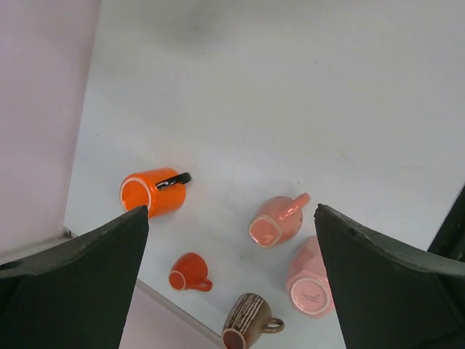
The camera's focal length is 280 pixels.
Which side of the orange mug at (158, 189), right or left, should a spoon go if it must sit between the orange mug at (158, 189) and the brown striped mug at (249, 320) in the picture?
Right
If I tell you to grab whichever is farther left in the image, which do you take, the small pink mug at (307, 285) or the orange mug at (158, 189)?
The orange mug
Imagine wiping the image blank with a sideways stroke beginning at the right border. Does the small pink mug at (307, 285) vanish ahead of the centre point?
Yes
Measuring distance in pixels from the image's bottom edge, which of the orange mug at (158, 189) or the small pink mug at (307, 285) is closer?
The small pink mug
